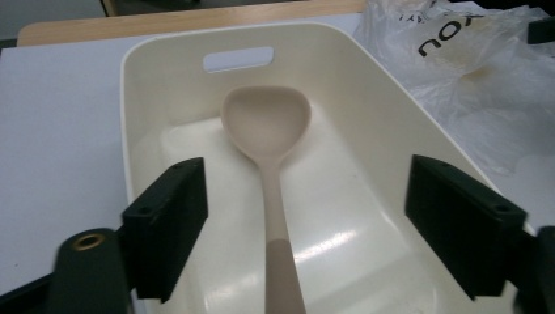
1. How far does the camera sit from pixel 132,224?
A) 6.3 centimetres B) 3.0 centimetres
A
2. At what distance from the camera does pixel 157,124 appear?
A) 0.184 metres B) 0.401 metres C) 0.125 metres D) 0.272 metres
D
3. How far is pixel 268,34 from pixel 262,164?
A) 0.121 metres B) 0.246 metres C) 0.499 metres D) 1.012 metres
A
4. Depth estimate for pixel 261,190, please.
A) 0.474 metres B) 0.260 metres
B
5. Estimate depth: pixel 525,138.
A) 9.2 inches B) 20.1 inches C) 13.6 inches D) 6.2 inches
C
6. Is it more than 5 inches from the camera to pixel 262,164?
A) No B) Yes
B
